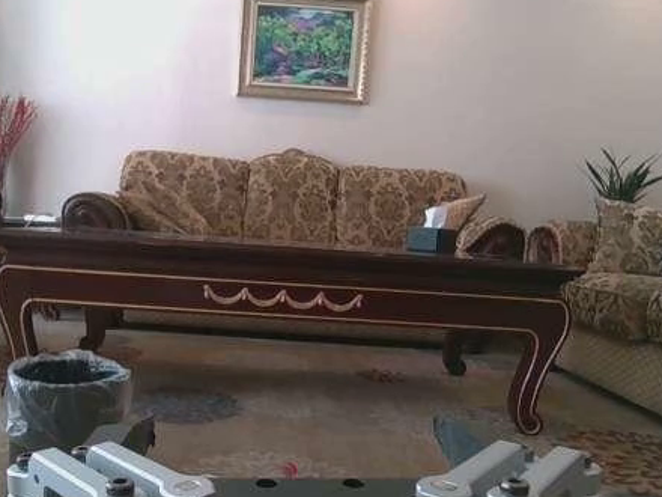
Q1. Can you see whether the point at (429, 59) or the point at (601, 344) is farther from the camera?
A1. The point at (429, 59)

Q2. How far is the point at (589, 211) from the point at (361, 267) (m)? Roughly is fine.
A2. ~2.6 m

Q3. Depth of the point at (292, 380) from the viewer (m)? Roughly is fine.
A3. ~2.1 m

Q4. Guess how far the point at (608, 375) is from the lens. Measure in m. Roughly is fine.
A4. ~2.2 m

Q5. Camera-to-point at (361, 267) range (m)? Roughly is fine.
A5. ~1.7 m

